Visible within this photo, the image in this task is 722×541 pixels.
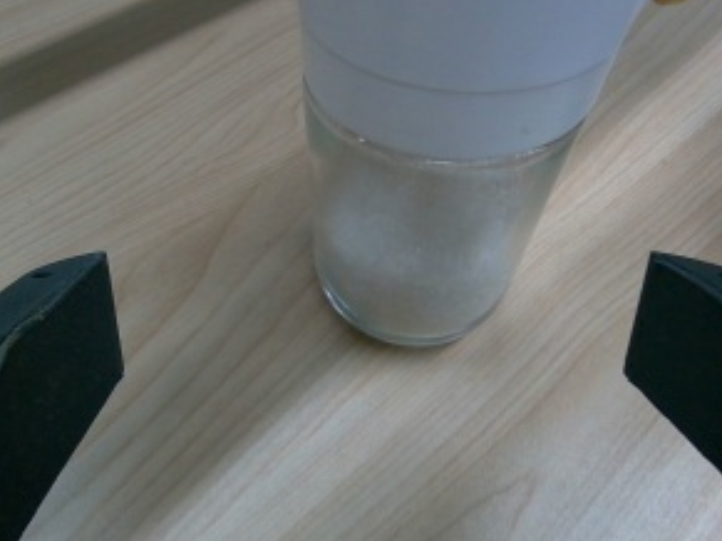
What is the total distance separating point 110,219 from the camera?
8.87 inches

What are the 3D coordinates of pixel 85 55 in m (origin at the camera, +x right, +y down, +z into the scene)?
(-0.148, -0.116, 0.280)

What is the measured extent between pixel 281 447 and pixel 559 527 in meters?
0.090

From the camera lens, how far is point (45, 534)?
158 millimetres

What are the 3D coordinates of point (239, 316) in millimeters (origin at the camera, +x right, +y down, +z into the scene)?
(-47, 18, 203)

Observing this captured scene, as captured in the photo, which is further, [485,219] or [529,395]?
[529,395]

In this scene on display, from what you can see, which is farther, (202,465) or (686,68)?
(686,68)

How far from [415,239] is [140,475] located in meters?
0.116

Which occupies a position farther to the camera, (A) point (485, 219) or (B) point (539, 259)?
(B) point (539, 259)

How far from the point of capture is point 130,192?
9.19 inches

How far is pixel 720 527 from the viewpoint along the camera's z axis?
170 millimetres

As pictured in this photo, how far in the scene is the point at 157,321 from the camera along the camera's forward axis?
0.657 ft

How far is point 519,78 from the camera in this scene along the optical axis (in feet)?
0.345

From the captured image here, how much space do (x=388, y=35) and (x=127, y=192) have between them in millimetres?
171

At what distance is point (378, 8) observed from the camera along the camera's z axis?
99 millimetres

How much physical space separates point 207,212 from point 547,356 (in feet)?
0.486

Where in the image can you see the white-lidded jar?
(432,160)

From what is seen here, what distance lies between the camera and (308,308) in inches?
8.14
